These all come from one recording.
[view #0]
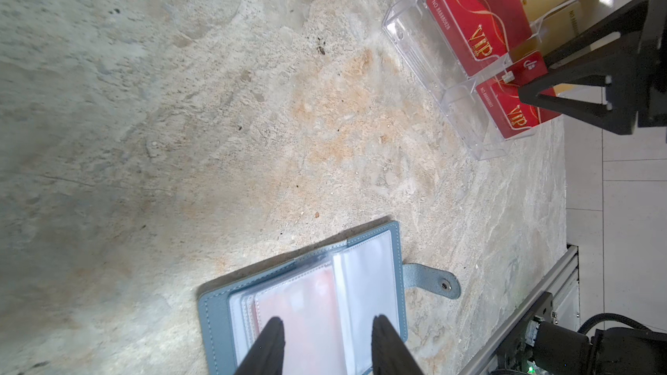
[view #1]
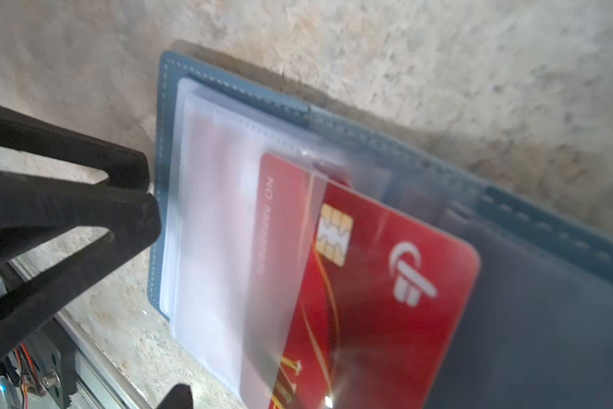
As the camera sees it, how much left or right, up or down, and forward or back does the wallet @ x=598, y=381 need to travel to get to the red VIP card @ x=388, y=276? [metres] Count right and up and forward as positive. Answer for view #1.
[-0.038, 0.017, 0.005]
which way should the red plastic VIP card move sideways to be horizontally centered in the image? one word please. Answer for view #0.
left
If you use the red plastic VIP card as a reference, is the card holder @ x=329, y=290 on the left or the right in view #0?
left
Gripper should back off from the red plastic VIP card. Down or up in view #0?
down
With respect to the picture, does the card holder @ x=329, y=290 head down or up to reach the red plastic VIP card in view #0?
up
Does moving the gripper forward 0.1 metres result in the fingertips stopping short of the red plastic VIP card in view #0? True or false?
true
